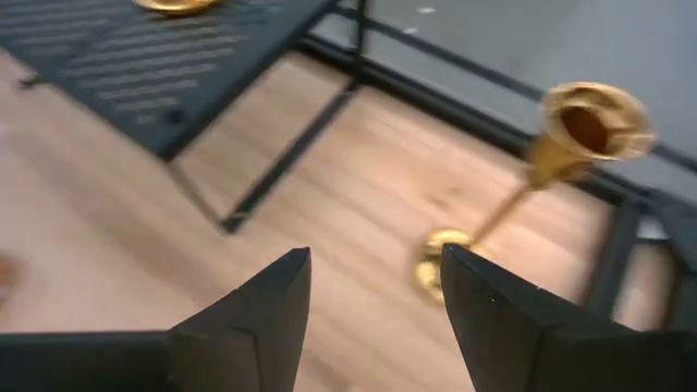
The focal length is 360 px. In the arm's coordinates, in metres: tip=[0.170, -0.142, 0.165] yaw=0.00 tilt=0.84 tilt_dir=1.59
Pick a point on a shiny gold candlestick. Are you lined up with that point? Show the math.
Shiny gold candlestick: at (596, 124)
Spot straight below the gripper: (364, 333)
Offset right in the picture: about 0.081 m
Offset up in the picture: about 0.049 m
Picture right, in the arm's axes = (cos(yaw), sin(yaw)) = (cos(0.00), sin(0.00)) = (1.000, 0.000)
Picture up, in the arm's axes = (-sin(yaw), cos(yaw)) = (0.000, 1.000)
Move = offset right * picture right + offset up * picture up = 0.081 * (1.000, 0.000) + 0.049 * (0.000, 1.000) = (0.081, 0.049) m
Target = tip + move = (0.170, -0.142) + (0.081, 0.049) = (0.251, -0.093) m
Length of the move = sqrt(0.081^2 + 0.049^2) = 0.095 m
Lined up (within 0.02 m)? 0.095 >= 0.02, so no
